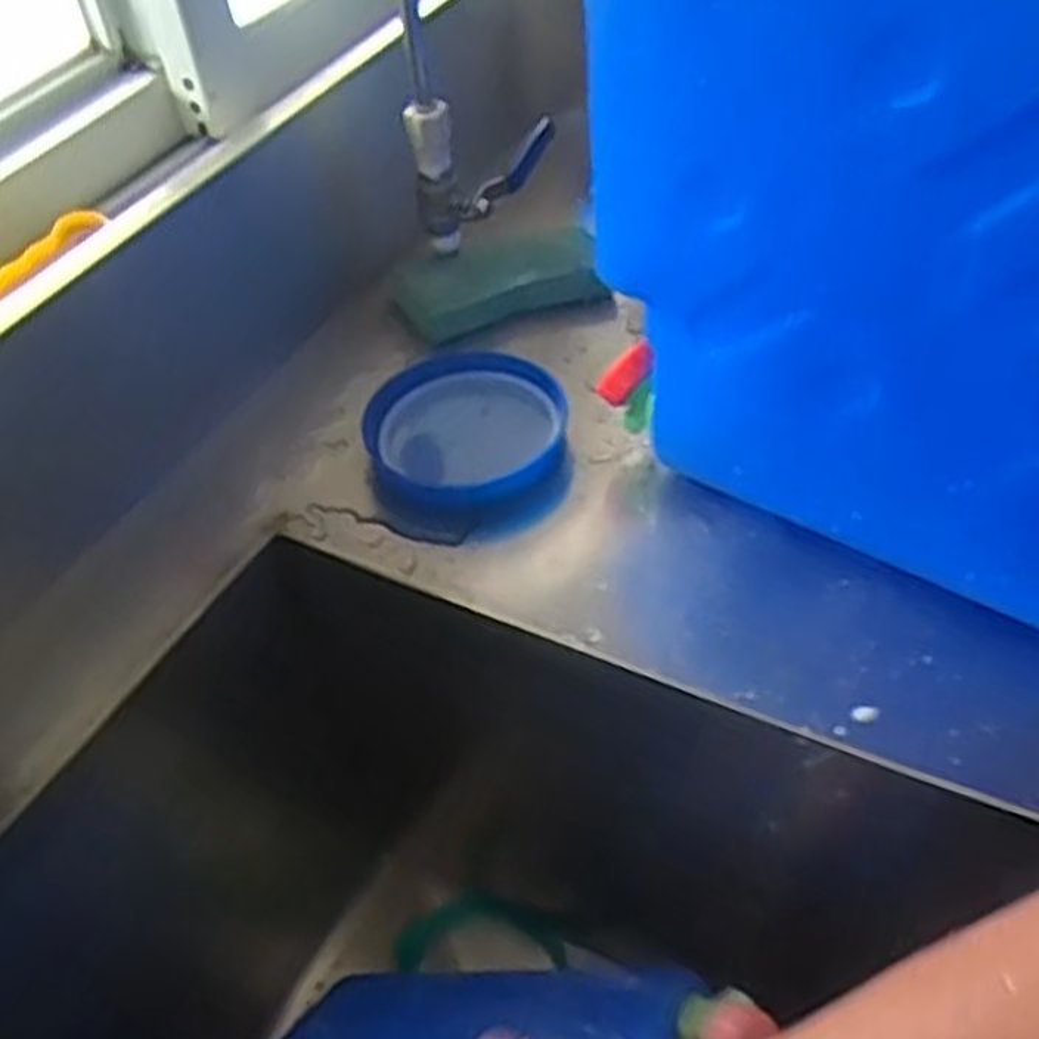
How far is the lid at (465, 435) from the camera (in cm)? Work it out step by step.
Endpoints: (362, 440), (567, 440)
Real size: about 12.2 cm
Size in the image = 567 - 362 = 205 px
Focal length: about 1100 px
Distance from the camera = focal length * real size / size in the image = 1100 * 12.2 / 205 = 65.5 cm
